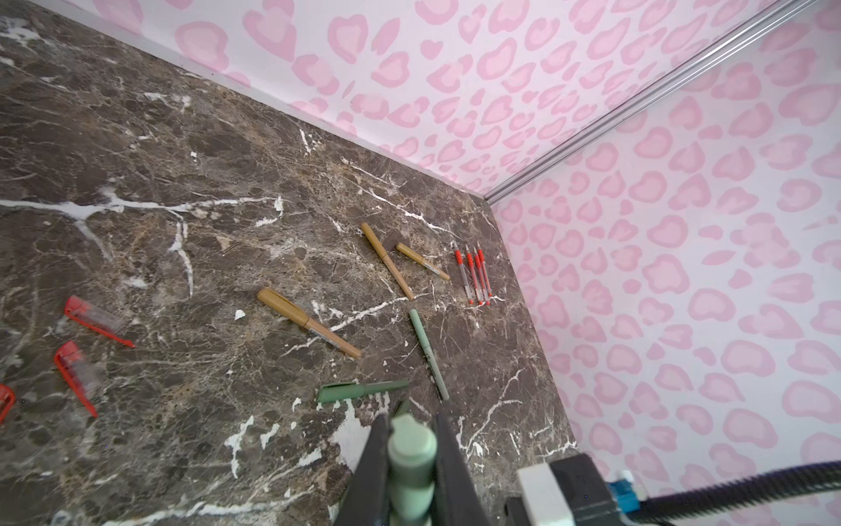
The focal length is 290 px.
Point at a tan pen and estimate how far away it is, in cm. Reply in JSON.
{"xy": [267, 294], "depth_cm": 31.0}
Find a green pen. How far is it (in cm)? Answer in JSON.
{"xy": [346, 389], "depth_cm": 33.1}
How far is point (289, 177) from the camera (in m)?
0.404
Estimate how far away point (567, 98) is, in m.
0.660
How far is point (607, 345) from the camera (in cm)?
75.5
